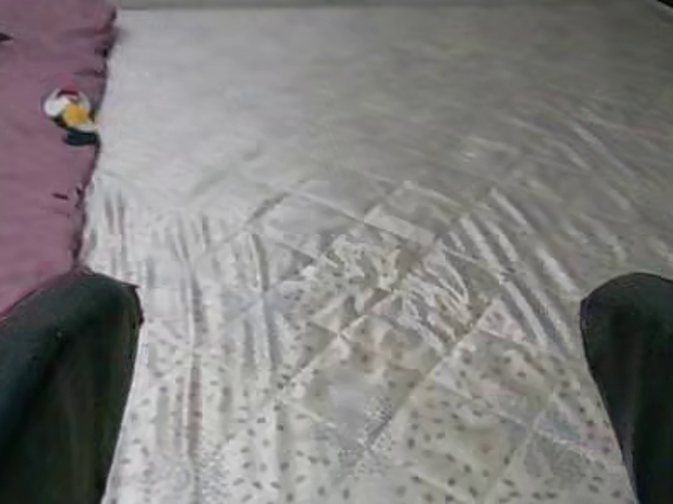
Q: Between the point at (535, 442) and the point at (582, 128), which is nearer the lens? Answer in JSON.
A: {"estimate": "point at (535, 442)"}
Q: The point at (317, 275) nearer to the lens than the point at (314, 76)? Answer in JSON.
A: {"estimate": true}
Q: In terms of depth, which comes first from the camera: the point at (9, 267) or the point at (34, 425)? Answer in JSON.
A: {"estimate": "point at (34, 425)"}
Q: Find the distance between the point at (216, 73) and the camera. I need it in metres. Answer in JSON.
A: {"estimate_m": 1.128}
